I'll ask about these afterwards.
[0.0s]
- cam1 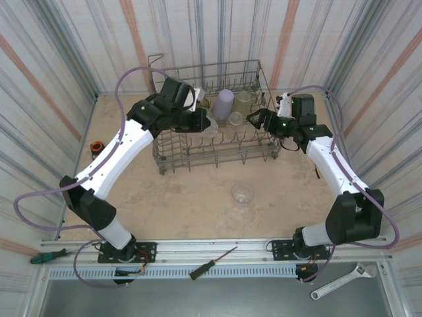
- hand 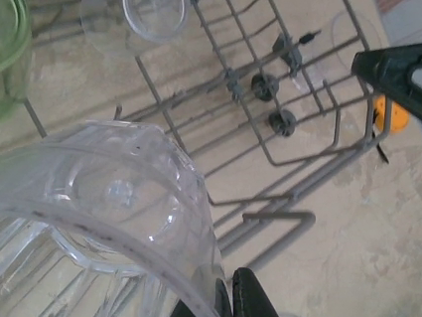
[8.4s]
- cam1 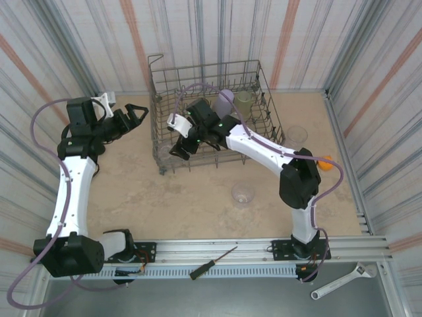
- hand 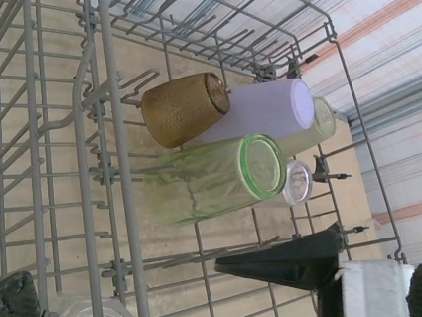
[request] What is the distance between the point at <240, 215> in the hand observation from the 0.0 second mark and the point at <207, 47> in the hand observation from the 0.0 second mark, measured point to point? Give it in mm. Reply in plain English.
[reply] The point at <240, 215> in the hand observation from the 0.0 second mark and the point at <207, 47> in the hand observation from the 0.0 second mark sit about 197 mm from each other.
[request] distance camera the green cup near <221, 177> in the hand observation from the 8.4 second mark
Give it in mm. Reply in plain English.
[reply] Seen from the camera, the green cup near <221, 177> in the hand observation from the 8.4 second mark lies at a depth of 349 mm.
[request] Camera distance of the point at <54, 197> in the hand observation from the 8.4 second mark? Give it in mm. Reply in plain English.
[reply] The point at <54, 197> in the hand observation from the 8.4 second mark lies at roughly 389 mm from the camera.
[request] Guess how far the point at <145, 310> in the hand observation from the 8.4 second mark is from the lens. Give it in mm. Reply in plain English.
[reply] The point at <145, 310> in the hand observation from the 8.4 second mark is at a depth of 159 mm.
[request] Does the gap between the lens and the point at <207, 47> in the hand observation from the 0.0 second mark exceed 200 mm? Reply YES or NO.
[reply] YES
